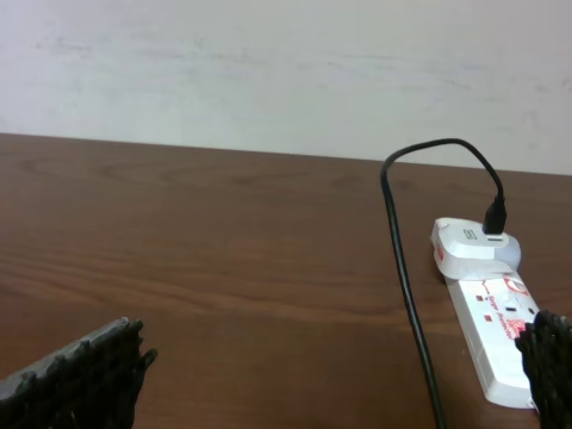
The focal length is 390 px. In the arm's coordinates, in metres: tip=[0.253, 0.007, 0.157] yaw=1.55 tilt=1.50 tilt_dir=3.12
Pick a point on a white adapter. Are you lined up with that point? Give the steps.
White adapter: at (477, 256)
Where the gripper would land if lowered straight down: below the picture
Error right in the picture ≈ 0.133 m
Error up in the picture ≈ 0.206 m
Picture right, in the arm's axes = (cos(yaw), sin(yaw)) = (cos(1.55), sin(1.55)) = (0.021, 1.000)
Picture up, in the arm's axes = (-sin(yaw), cos(yaw)) = (-1.000, 0.021)
Move = error right * picture right + error up * picture up = 0.133 * (0.021, 1.000) + 0.206 * (-1.000, 0.021) = (-0.203, 0.137) m
Target = tip + move = (0.253, 0.007) + (-0.203, 0.137) = (0.050, 0.144) m
Length of the move = sqrt((-0.203)^2 + 0.137^2) = 0.245 m
Lined up (within 0.02 m)? 0.245 >= 0.02, so no
